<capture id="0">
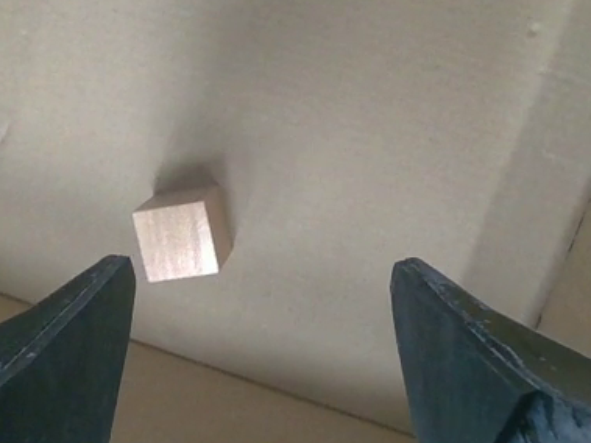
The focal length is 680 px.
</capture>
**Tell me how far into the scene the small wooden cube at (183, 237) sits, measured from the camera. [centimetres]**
22.3 cm

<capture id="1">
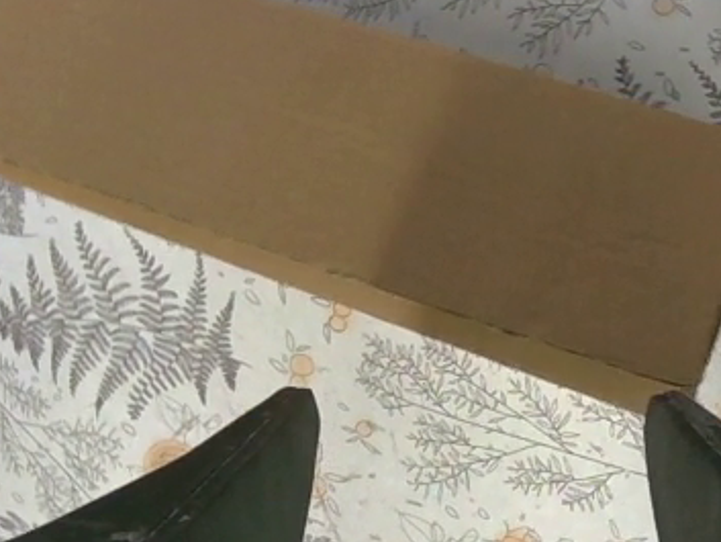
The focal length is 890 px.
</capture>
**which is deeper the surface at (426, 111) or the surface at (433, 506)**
The surface at (433, 506)

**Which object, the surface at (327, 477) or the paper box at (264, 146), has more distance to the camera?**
The surface at (327, 477)

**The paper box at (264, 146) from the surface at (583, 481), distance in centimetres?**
24.9 cm

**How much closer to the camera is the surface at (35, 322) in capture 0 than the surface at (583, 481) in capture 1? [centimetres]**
28.3 cm

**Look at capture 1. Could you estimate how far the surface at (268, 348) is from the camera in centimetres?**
44.2 cm

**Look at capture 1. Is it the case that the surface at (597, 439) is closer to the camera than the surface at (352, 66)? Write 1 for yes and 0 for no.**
0

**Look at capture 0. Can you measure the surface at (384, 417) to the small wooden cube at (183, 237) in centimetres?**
10.6 cm

